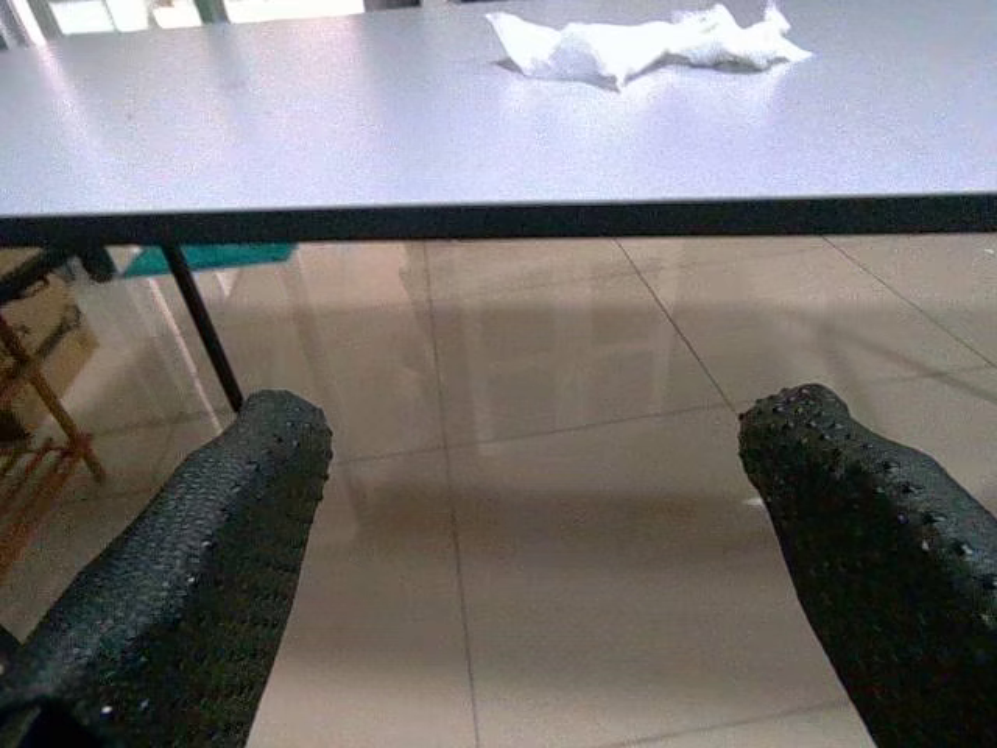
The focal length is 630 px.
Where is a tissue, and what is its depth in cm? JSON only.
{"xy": [637, 42], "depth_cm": 41.9}
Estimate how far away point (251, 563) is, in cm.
7.1
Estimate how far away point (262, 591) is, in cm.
7.5
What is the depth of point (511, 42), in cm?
46.8
